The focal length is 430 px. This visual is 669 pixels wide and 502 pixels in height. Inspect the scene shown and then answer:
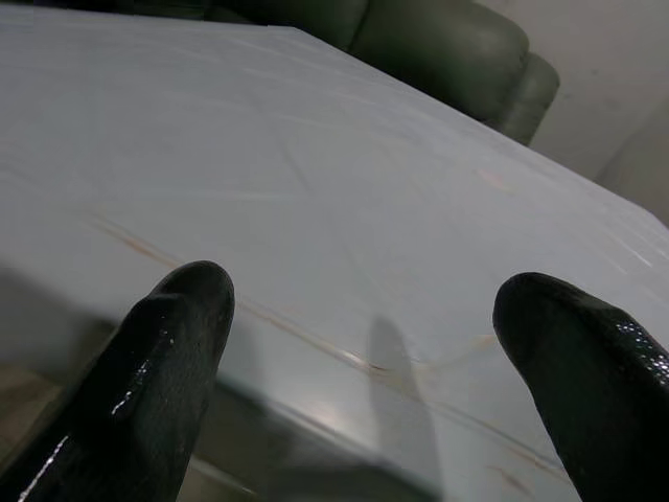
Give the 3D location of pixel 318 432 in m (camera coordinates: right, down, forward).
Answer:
(-0.006, 0.053, 0.121)

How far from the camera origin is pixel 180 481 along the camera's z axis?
7.5 centimetres

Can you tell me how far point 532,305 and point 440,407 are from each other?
7.3 centimetres

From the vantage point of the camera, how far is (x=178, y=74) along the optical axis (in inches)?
11.52

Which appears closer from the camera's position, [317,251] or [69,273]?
[69,273]

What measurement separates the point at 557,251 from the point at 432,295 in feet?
0.667

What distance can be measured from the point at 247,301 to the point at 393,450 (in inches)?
2.63

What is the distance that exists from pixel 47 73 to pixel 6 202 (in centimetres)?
11.4

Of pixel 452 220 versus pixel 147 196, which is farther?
pixel 452 220

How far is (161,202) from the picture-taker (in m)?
0.170

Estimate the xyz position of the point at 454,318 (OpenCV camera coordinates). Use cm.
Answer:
(5.4, 3.2, 19.7)

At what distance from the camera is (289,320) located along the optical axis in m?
0.149

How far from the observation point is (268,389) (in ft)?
0.401

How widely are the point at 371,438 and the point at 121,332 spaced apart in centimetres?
8.4

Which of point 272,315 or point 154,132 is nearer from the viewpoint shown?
point 272,315

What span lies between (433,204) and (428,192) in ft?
0.067

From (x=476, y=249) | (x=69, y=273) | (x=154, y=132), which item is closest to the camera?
(x=69, y=273)

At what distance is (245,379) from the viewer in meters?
0.121

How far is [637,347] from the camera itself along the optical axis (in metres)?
0.065

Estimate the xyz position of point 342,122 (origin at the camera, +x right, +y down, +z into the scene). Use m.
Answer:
(0.004, -0.111, 0.376)

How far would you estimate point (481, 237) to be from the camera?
29.9cm

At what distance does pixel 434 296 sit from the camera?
205 mm

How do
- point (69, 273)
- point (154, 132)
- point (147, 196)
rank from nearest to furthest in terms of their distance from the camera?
point (69, 273) → point (147, 196) → point (154, 132)
